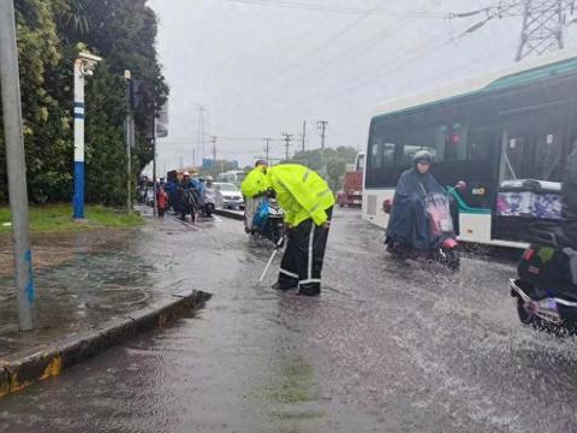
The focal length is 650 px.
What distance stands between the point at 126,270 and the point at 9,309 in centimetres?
280

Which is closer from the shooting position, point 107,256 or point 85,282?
point 85,282

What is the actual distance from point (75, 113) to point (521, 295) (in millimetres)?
11180

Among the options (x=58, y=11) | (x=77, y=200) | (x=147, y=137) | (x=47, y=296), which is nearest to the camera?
(x=47, y=296)

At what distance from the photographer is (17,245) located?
4800 mm

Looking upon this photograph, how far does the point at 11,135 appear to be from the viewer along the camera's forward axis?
4714 millimetres

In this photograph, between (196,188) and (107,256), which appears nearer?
(107,256)

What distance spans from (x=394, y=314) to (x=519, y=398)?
251cm

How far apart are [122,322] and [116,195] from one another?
14292 millimetres

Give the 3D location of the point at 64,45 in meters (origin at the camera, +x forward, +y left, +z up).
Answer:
(18.52, 6.39, 4.88)

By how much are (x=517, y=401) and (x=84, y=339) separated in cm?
294

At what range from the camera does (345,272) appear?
9.39 metres

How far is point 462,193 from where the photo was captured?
1195cm

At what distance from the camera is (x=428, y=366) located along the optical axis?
4.53 meters

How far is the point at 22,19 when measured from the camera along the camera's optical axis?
14823 millimetres

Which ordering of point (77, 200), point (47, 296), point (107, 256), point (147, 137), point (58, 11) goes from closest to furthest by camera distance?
point (47, 296) < point (107, 256) < point (77, 200) < point (58, 11) < point (147, 137)

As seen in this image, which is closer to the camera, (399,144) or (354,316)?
(354,316)

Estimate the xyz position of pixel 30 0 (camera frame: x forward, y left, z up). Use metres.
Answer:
(14.78, 5.86, 4.91)

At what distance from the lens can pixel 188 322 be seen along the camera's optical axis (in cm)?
593

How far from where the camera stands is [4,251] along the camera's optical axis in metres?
9.44

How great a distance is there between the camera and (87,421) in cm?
352

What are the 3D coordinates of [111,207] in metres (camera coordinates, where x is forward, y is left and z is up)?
(18.89, 5.16, 0.26)

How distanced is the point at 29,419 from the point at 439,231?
754 cm
